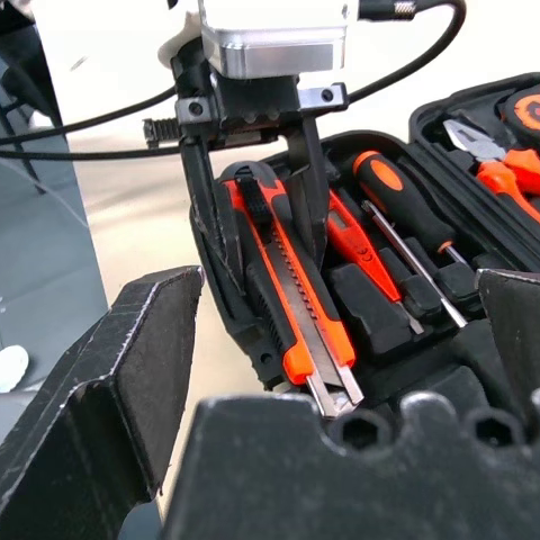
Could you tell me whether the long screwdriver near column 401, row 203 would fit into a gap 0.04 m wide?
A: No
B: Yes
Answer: B
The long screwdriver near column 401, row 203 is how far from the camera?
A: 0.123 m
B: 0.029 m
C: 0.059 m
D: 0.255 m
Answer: D
